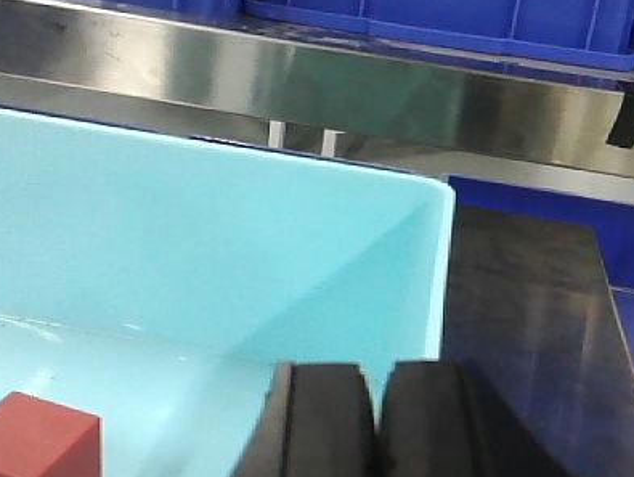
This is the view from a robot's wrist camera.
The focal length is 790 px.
how far apart pixel 231,297 and pixel 320,256
A. 0.9 inches
B. 1.8 inches
C. 6.7 inches
D. 3.5 inches
B.
Could you check if pixel 548,411 is closer to the camera than 6 inches?
A. No
B. Yes
A.
Which is the closer of the two, pixel 222,233 or pixel 508,362?
A. pixel 222,233
B. pixel 508,362
A.
How far away does pixel 320,256 sit from the point where this was shot?
A. 7.0 inches
B. 26.1 inches
C. 13.5 inches
C.
Q: distance between pixel 119,334 and pixel 548,411?
A. 7.9 inches
B. 4.8 inches
C. 3.0 inches
D. 13.0 inches
A.
How far would I have to move to get from pixel 508,362 to pixel 341,408 in a straight line?
A. 8.9 inches
B. 12.7 inches
B.
